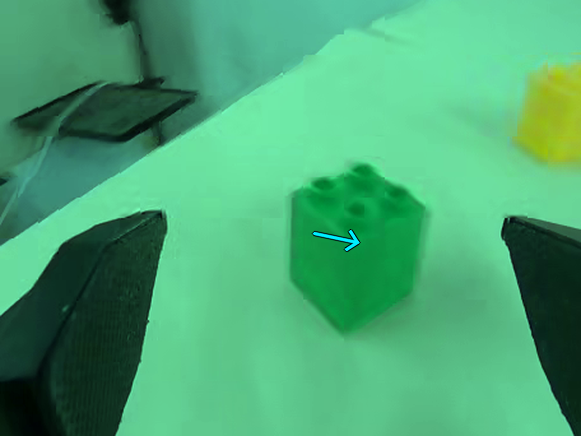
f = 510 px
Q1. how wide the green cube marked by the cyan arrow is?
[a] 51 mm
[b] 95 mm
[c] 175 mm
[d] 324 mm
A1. a

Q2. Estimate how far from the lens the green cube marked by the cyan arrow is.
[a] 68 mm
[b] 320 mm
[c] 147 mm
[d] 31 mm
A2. c

